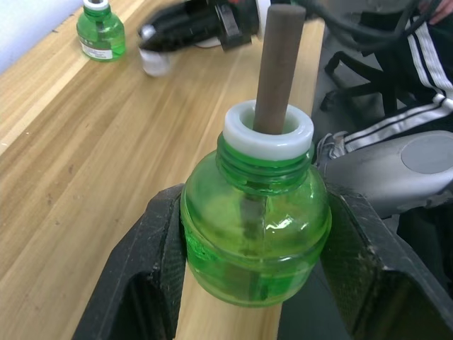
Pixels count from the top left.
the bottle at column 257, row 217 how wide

1.5 inches

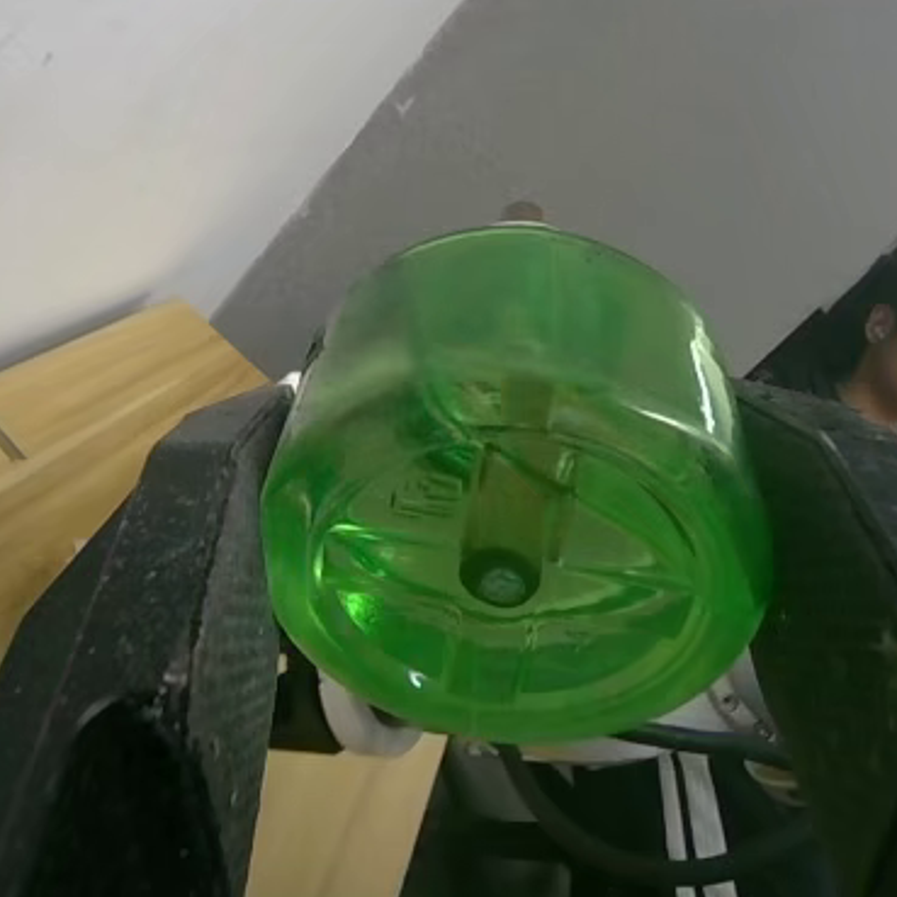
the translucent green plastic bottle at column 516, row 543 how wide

1.6 inches

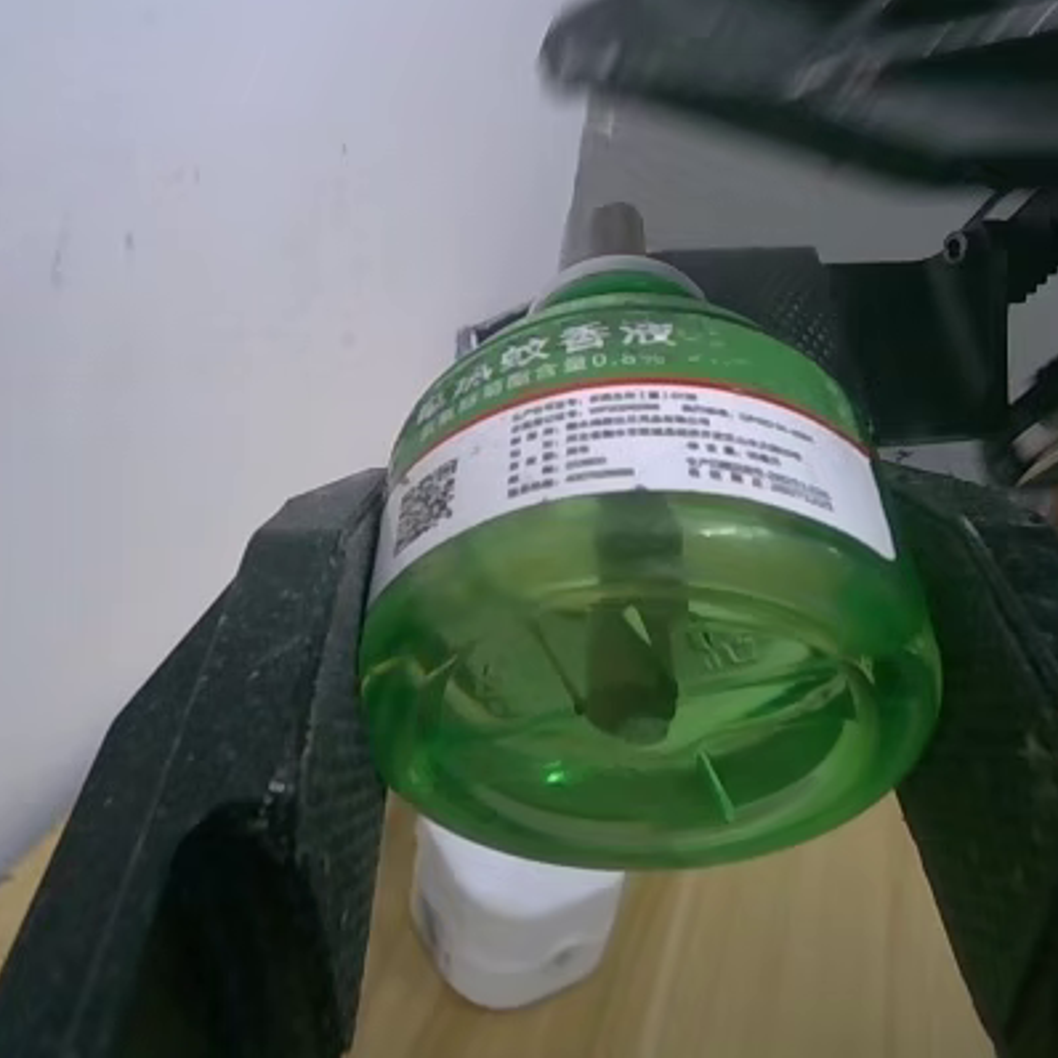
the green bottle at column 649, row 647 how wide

1.5 inches

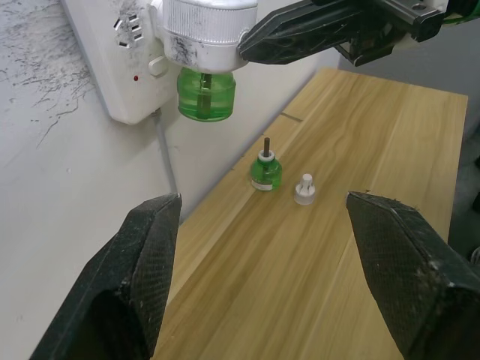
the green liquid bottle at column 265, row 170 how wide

1.5 inches

